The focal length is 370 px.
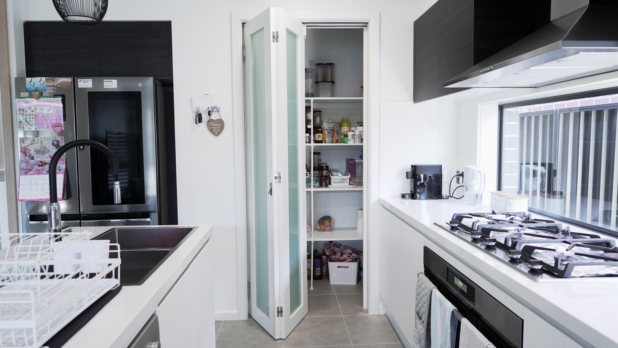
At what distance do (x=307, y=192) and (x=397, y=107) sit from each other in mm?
1342

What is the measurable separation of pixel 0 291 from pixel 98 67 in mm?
2305

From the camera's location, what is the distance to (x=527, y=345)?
1133 mm

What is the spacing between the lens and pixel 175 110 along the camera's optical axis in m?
2.74

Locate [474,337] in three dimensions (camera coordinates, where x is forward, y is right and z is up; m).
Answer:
(1.30, 0.58, -0.57)

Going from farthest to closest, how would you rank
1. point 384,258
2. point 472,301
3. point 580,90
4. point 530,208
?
1. point 384,258
2. point 530,208
3. point 580,90
4. point 472,301

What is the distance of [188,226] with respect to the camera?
182 cm

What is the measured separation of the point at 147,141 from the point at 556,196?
8.56 ft

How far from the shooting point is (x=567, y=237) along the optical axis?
4.97 feet

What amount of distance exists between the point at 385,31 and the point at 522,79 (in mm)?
1318

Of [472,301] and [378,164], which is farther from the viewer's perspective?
[378,164]

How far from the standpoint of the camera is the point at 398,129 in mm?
2852

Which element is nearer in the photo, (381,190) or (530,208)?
(530,208)

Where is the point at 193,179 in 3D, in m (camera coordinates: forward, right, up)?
(2.78, -0.86, -0.04)

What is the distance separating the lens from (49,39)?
2664 millimetres

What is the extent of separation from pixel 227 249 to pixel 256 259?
0.24 metres

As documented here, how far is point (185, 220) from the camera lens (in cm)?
280

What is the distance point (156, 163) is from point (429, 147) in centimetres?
203

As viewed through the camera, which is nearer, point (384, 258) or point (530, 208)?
point (530, 208)

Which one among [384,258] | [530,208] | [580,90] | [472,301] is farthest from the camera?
[384,258]

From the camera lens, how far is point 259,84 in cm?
258

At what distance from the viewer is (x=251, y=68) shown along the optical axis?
2.66 meters

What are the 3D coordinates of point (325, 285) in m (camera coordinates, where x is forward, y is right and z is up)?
(3.48, 0.16, -1.05)
